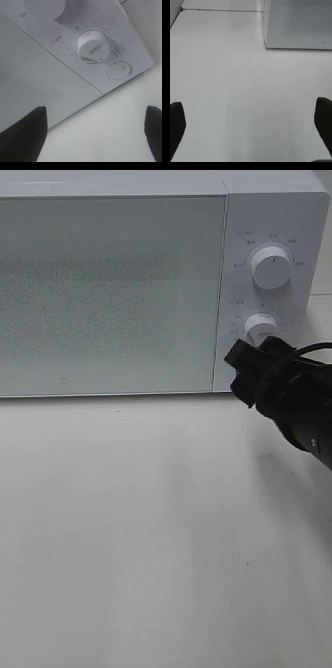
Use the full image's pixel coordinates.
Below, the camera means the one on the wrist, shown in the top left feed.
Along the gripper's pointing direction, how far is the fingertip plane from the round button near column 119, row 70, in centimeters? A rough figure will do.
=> About 13 centimeters along the axis.
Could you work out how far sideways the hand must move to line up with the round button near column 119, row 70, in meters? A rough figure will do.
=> That's 0.04 meters right.
